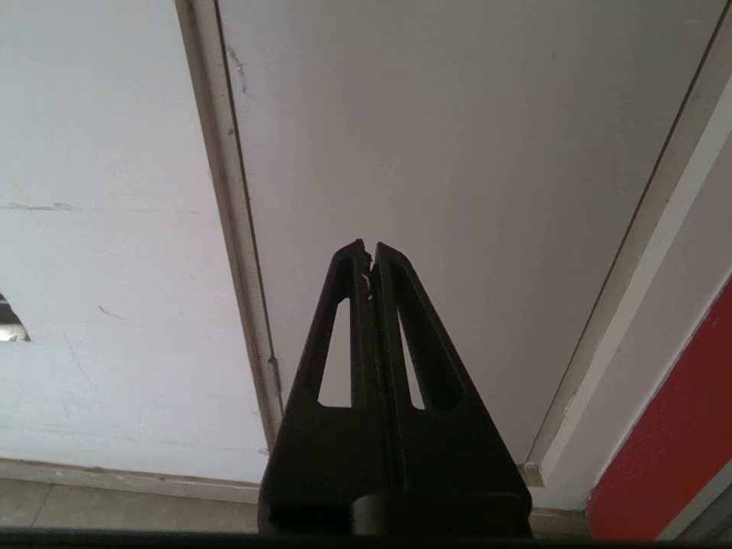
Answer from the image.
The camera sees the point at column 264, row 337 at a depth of 79.1cm.
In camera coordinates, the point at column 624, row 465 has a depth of 84.4cm.
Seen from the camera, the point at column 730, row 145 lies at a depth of 51.2cm.
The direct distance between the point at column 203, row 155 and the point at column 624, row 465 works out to 81.0cm.
